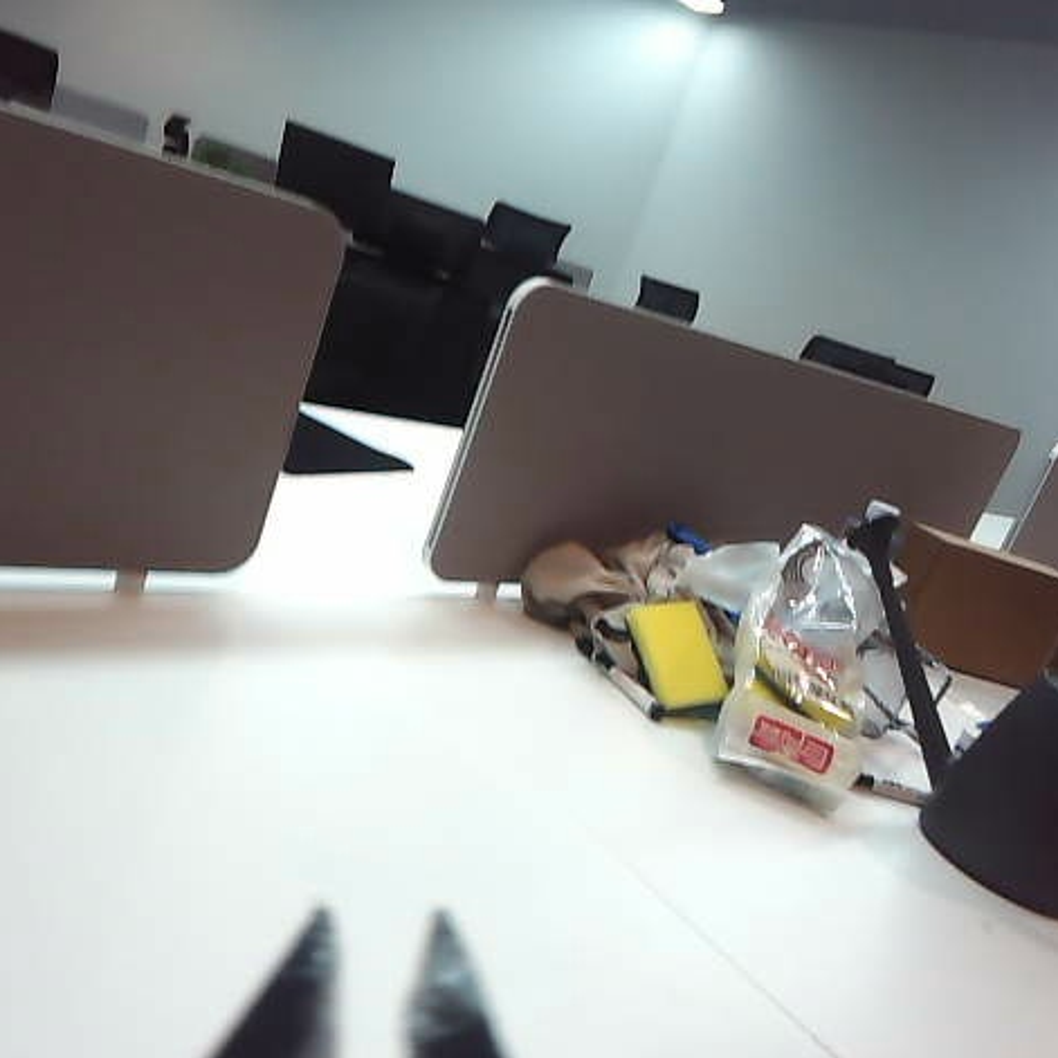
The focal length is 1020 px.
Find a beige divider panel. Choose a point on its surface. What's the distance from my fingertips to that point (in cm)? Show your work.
Where the fingertips would meet: at (379, 950), depth ≈ 9.5 cm
Beige divider panel: at (14, 338), depth ≈ 69.0 cm
Forward = object depth - fingertip depth = 69.0 - 9.5 = 59.5 cm
Right of the fingertips ≈ -30.4 cm
Down from the fingertips ≈ -17.5 cm
Straight-line distance = sqrt(forward^2 + right^2 + down^2) = sqrt(59.5^2 + (-30.4)^2 + (-17.5)^2) = 69.1 cm
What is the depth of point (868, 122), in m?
4.00
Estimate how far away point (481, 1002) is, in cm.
53.1
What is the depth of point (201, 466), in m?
0.82
